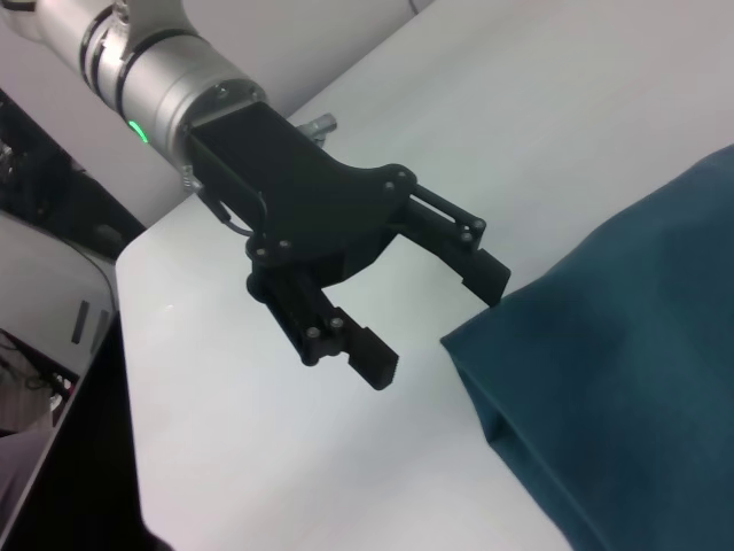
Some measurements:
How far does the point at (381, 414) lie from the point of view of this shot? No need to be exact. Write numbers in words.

four hundred twenty-eight millimetres

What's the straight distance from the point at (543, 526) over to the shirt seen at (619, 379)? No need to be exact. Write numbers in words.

ninety millimetres

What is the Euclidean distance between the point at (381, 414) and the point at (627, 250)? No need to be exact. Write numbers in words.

one hundred eighty-eight millimetres

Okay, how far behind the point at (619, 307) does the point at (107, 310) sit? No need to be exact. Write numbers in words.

one thousand four hundred four millimetres

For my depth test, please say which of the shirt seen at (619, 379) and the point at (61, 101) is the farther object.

the point at (61, 101)

